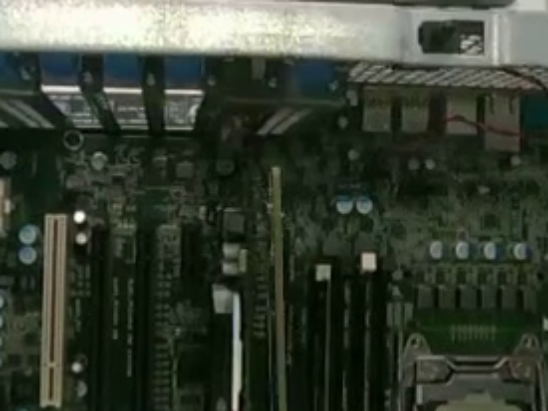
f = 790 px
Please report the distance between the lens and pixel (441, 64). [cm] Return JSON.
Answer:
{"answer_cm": 23.1}
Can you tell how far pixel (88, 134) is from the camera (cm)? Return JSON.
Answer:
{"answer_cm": 36.4}
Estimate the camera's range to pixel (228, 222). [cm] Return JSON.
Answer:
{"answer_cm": 37.0}
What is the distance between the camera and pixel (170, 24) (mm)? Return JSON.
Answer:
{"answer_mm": 218}
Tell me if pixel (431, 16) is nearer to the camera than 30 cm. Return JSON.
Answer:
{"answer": true}
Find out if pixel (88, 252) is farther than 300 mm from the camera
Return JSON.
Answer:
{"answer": true}
